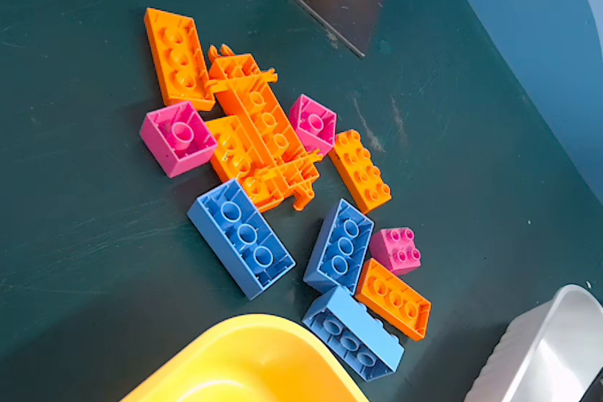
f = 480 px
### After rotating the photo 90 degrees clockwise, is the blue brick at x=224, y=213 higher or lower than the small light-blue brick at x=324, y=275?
Higher.

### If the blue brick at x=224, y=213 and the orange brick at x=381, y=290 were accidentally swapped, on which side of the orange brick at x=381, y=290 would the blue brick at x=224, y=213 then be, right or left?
Right.

